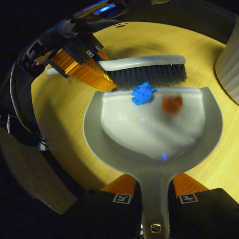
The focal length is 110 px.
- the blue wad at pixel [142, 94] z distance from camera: 17 cm
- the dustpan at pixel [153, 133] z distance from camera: 16 cm
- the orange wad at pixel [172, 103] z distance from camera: 16 cm
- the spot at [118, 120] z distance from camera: 19 cm
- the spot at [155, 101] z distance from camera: 18 cm
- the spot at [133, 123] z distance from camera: 18 cm
